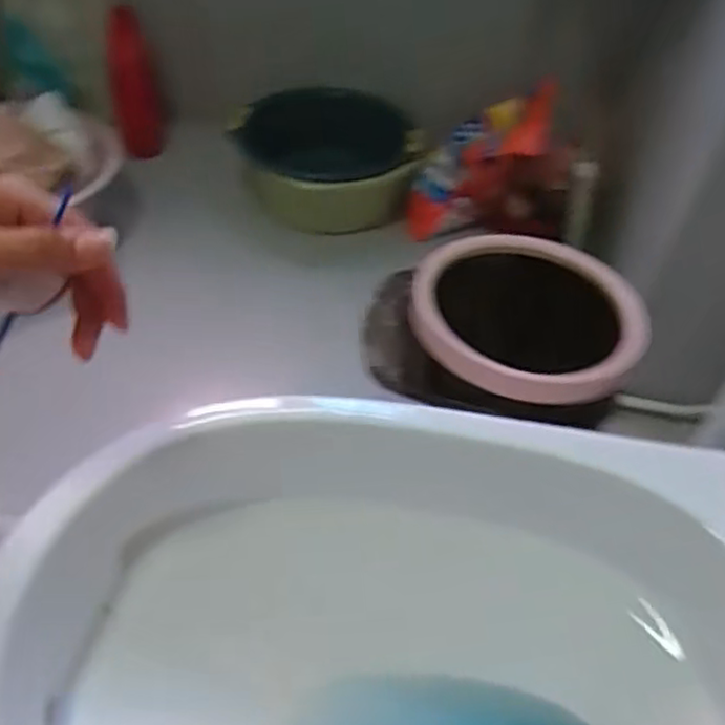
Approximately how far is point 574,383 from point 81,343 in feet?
1.708

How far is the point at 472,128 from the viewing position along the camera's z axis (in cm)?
138.6

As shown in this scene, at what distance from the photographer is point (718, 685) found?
45.6cm

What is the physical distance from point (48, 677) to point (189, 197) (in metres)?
1.151

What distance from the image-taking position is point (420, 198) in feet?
4.457

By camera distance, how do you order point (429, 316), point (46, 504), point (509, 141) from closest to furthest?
point (46, 504) < point (429, 316) < point (509, 141)

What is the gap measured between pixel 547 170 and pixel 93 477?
1071 millimetres

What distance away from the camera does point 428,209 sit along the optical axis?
1373 millimetres

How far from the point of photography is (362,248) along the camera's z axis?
1.430 metres

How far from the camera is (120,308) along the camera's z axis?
1.167 ft

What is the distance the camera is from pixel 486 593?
21.15 inches

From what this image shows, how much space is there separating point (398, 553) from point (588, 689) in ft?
0.537

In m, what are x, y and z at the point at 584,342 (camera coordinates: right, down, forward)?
(0.293, -0.027, 0.937)

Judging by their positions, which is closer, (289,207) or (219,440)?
(219,440)

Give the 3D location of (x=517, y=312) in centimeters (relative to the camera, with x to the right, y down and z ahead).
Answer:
(20.6, -6.7, 94.1)

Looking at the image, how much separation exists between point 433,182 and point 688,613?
39.16 inches

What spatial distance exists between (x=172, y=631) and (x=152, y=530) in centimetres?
7.3

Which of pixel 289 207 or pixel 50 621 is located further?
pixel 289 207

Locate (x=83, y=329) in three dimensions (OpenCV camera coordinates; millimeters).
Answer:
(-145, -17, 363)

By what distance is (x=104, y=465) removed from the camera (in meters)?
0.452

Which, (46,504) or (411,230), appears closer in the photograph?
(46,504)

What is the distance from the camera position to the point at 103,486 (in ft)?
1.483

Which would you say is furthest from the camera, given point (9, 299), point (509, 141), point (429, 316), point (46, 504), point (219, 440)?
point (509, 141)
